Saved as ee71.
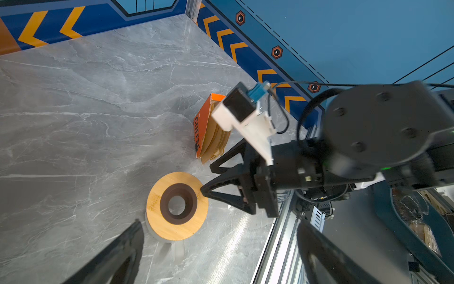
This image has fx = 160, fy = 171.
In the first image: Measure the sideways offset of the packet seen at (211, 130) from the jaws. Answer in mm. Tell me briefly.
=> Close to 20mm to the left.
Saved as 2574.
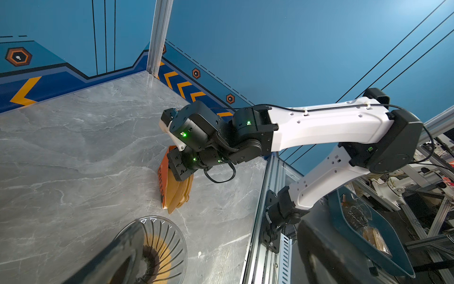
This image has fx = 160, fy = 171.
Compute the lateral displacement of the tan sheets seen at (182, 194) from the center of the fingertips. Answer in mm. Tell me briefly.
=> 97mm to the left, more or less.
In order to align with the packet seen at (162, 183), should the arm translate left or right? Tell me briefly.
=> My answer: left.
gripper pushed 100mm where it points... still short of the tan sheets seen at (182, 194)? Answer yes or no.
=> yes
